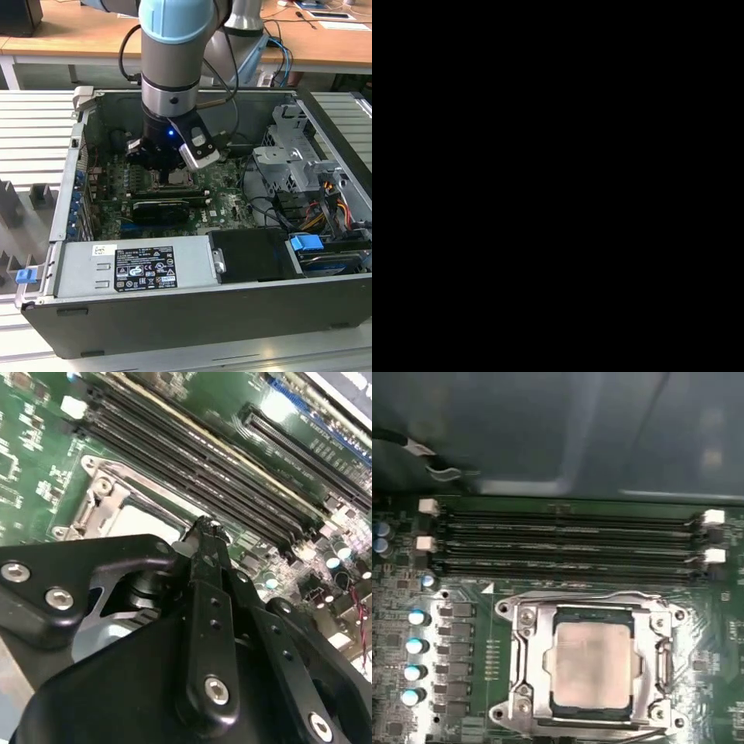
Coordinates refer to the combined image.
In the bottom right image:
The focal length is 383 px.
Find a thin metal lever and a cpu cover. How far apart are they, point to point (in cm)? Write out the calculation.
Thin metal lever: pixel (631, 741), depth ≈ 19.4 cm
Cpu cover: pixel (529, 659), depth ≈ 19.7 cm
Offset across the image ≈ 6.7 cm
Depth offset = 19.7 - 19.4 = 0.3 cm
Distance = √(offset across the image² + depth offset²) = √(6.7² + 0.3²) = 6.7 cm
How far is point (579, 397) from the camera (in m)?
0.135
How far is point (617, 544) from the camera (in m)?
0.207
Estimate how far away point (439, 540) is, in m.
0.198
